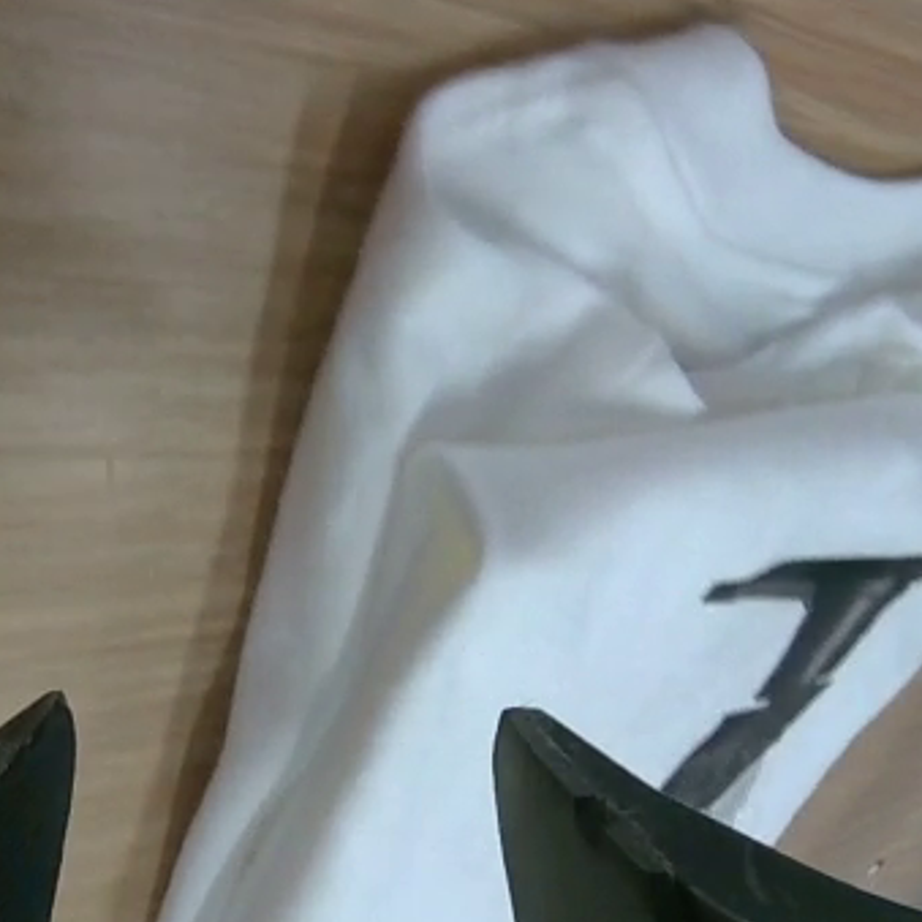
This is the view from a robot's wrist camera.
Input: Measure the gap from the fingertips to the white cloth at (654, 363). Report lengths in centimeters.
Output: 9.7 cm
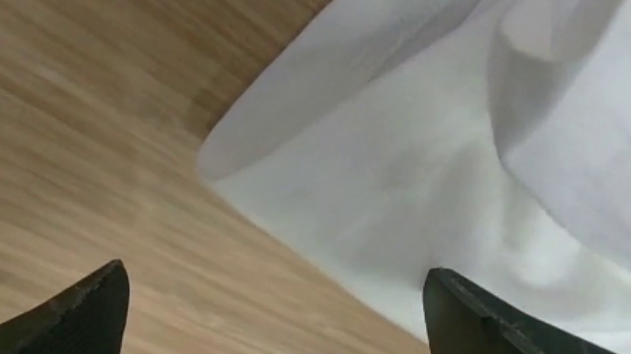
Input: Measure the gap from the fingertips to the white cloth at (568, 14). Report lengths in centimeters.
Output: 9.6 cm
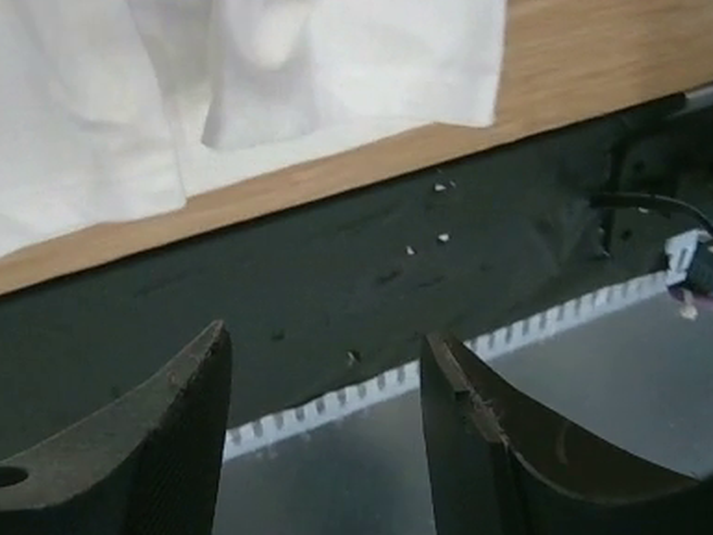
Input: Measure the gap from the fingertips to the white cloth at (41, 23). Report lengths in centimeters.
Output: 14.5 cm
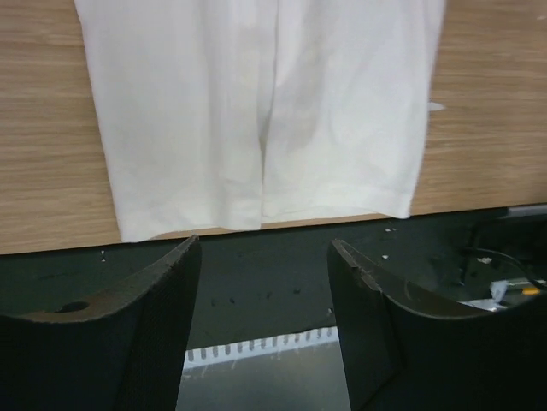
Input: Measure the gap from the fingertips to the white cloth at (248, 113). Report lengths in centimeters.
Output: 11.5 cm
